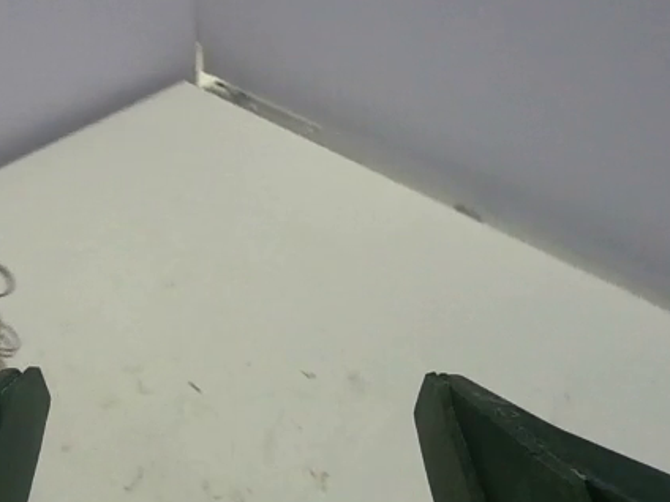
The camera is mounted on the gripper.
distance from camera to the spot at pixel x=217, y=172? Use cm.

77.2cm

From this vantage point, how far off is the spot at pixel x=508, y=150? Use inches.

29.4in

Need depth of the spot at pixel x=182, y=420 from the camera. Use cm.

51.0cm

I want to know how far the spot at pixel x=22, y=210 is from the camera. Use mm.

688mm

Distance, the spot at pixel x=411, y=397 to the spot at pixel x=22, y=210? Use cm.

43.9cm

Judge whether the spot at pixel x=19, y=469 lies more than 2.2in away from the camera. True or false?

true

